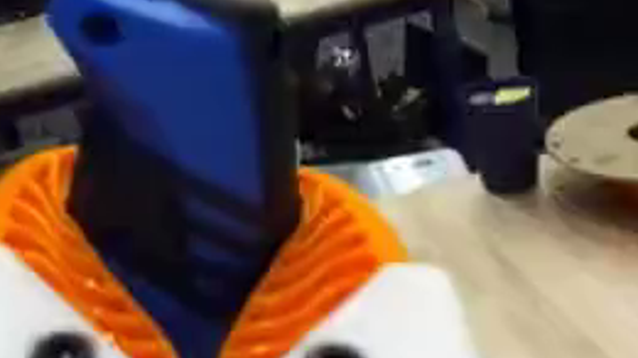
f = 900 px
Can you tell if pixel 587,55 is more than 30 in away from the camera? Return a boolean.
True
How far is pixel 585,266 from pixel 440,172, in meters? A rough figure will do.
0.25 m.
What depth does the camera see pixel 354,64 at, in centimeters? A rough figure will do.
331 cm.
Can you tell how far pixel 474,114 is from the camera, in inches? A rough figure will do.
37 in.
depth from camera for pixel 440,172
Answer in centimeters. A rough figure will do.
102 cm.
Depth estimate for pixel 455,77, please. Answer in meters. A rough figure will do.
2.68 m.
